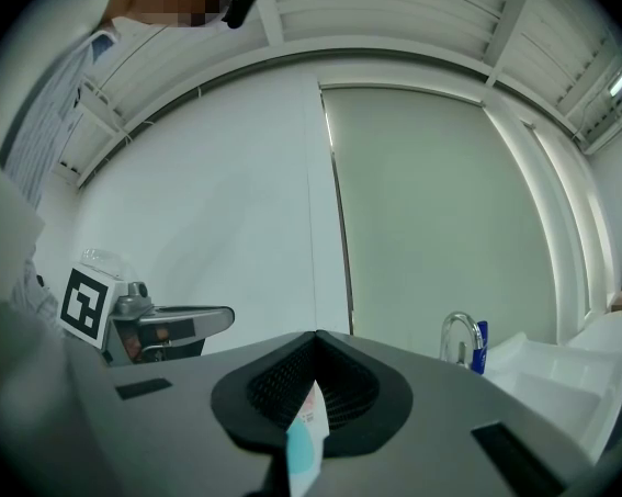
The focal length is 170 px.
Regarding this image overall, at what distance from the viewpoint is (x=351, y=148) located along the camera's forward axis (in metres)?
0.791

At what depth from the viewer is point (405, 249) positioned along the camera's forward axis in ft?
2.101

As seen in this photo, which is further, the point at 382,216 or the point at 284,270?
the point at 382,216

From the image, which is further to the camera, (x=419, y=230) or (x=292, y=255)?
(x=419, y=230)

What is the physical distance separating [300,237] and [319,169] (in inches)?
10.66

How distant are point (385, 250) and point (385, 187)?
31.1 centimetres

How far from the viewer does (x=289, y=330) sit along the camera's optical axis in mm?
460

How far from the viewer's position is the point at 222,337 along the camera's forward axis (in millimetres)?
482

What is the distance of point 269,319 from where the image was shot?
0.476m

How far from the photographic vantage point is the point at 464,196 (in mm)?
649

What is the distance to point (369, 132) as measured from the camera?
2.647ft

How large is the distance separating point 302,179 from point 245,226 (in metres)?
0.265

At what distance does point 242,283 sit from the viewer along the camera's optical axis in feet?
1.689

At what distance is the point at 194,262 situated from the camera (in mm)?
562

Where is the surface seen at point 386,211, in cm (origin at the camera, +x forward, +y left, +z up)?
(68.9, -33.7, 16.8)

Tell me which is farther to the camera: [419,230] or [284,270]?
[419,230]

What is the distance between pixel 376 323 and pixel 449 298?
1.130ft

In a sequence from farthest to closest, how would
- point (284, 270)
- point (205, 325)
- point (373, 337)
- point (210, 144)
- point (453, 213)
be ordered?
1. point (210, 144)
2. point (453, 213)
3. point (373, 337)
4. point (284, 270)
5. point (205, 325)

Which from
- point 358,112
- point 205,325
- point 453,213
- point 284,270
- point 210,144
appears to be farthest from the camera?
point 358,112

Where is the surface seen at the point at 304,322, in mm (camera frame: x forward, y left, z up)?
(460, 20, -215)

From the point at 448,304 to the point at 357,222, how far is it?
53.9 cm

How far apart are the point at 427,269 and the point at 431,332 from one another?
0.884ft

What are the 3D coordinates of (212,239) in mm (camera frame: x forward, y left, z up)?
(572, 369, 33)
